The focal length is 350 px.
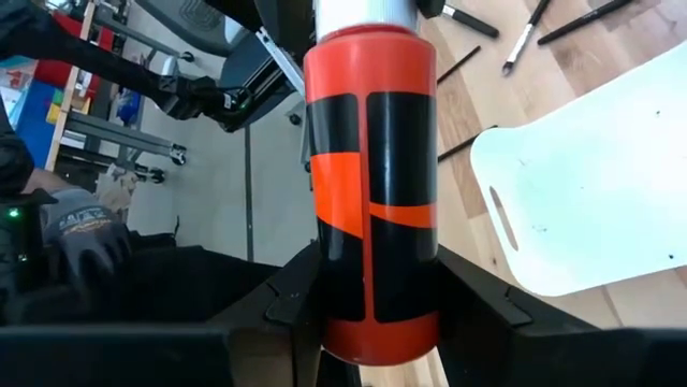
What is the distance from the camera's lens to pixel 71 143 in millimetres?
3356

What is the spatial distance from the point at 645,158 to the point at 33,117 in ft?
12.067

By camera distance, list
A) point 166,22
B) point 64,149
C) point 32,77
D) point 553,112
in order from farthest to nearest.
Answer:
point 64,149 > point 32,77 > point 166,22 > point 553,112

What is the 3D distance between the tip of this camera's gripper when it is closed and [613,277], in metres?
0.266

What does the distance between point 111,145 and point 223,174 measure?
1705mm

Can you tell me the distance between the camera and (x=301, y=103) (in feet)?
6.724

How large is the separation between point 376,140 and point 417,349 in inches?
2.02

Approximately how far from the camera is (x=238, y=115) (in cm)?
77.1

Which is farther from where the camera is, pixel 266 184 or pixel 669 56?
pixel 266 184

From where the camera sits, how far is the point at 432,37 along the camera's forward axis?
458mm

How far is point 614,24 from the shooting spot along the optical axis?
0.313 meters

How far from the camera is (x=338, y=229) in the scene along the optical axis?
0.083 metres

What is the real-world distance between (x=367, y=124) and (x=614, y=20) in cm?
36.6

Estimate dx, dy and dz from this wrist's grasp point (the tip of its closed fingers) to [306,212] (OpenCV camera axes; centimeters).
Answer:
(-21.3, 7.2, 178.7)

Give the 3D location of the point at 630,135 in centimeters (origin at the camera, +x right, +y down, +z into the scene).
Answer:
(23.7, -4.9, 28.6)

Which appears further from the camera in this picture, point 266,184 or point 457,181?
point 266,184

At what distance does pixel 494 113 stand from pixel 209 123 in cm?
313.5

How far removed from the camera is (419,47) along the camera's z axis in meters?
0.078

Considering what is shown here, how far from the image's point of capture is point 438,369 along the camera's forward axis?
355 millimetres

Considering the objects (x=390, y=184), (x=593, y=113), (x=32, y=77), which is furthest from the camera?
(x=32, y=77)

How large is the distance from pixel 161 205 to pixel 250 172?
1.654 meters

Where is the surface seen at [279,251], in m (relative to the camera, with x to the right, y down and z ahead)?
(-0.367, 0.317, 1.999)

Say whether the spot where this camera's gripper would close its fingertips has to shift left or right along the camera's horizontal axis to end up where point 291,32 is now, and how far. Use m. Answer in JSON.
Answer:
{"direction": "left", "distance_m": 0.026}

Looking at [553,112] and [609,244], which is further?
[553,112]

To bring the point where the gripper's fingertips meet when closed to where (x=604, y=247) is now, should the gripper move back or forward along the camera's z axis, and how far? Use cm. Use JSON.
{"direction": "forward", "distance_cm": 17.3}

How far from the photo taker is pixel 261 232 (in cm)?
217.6

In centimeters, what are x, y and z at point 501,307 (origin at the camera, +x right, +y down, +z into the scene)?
(3.0, 2.1, 6.5)
